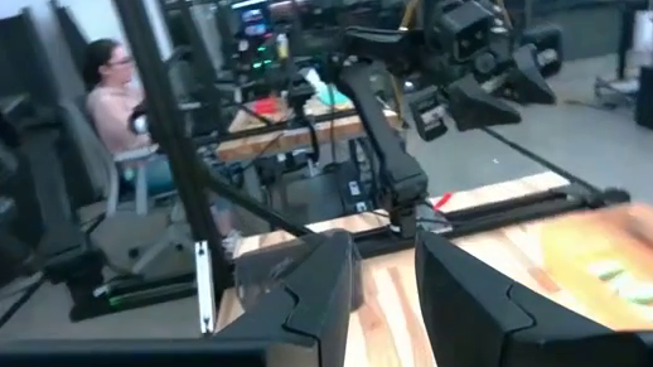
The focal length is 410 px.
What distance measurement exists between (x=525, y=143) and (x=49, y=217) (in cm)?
351.4

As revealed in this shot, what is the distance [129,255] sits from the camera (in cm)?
279.2

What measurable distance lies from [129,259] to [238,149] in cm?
151.0

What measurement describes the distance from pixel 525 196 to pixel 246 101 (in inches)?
71.86

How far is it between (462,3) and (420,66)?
10.8 centimetres

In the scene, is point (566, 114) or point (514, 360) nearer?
point (514, 360)

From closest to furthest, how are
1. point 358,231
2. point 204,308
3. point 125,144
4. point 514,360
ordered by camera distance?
point 514,360, point 204,308, point 358,231, point 125,144

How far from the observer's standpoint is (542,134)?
11.687 feet

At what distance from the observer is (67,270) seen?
28.59 inches

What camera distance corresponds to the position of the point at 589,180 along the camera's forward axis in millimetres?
2624

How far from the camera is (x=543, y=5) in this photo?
14.641 feet

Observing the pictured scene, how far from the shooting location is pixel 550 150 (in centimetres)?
320.9

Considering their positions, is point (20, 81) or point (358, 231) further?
point (20, 81)

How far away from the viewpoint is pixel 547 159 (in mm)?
3066

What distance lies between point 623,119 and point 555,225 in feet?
12.178

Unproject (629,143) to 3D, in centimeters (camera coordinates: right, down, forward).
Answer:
(236.0, -31.5, 303.8)

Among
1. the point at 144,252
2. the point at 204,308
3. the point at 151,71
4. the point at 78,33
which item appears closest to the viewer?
the point at 151,71

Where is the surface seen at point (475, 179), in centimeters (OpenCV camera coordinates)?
(110.7, -2.8, 298.1)

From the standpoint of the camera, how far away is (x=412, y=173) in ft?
2.403

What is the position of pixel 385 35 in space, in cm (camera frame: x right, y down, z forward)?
(9.1, -22.7, 63.1)

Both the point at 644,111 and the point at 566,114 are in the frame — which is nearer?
the point at 644,111

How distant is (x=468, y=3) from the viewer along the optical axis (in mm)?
445

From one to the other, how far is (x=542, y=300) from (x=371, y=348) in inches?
21.33
